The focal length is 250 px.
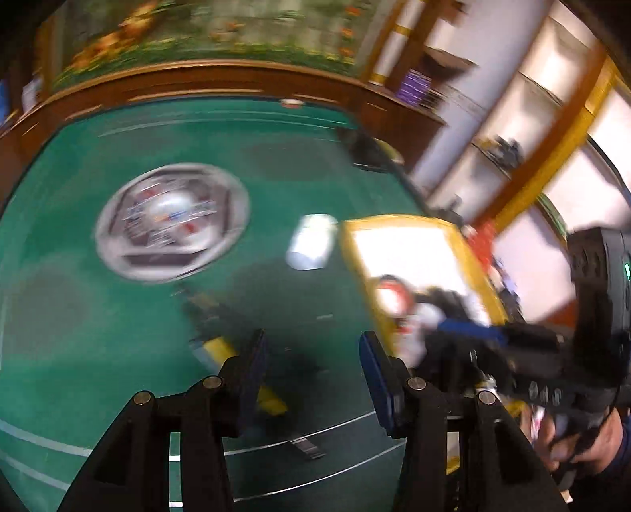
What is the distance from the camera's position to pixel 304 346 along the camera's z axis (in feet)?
0.696

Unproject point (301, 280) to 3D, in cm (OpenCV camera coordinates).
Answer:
(-1.4, 2.5, 25.3)

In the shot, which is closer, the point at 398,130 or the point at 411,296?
the point at 411,296

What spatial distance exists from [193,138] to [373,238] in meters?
0.338

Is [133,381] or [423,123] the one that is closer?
[133,381]

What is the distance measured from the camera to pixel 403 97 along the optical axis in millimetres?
1161

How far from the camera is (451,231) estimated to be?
0.336 metres

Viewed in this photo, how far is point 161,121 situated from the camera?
1.194ft

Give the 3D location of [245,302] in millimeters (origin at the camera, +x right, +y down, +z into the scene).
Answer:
(-66, 43, 219)

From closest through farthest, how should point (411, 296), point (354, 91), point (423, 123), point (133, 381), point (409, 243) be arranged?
point (133, 381) < point (411, 296) < point (409, 243) < point (354, 91) < point (423, 123)

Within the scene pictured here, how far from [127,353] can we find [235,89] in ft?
4.053

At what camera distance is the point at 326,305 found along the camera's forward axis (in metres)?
0.244

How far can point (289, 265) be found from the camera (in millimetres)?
259

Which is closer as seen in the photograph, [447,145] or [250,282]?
[250,282]

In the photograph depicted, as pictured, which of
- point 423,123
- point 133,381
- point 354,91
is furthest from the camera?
point 423,123

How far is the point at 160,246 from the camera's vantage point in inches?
8.73

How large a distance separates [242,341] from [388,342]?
5.16 inches

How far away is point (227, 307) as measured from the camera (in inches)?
8.30

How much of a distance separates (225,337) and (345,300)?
5.04 inches

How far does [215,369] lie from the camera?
0.573 feet

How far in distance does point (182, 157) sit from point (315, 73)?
3.502 ft

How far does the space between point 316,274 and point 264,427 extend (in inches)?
6.36

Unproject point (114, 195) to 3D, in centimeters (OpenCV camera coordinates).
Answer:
(-26.8, -8.7, 23.8)
